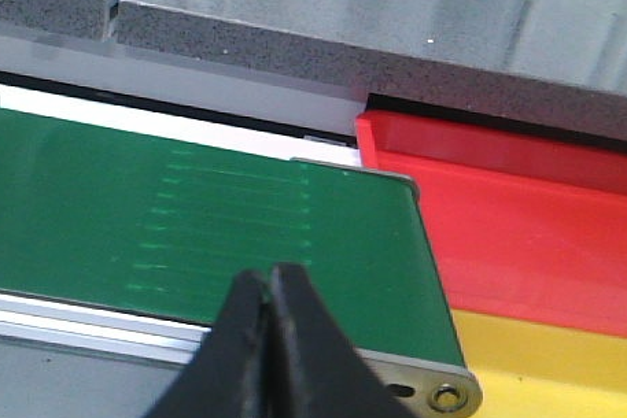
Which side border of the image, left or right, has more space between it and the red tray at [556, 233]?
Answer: left
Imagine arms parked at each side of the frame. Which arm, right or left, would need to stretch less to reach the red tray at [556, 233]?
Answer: right
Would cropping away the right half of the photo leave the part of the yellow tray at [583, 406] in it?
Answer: no
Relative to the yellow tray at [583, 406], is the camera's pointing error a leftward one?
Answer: yes
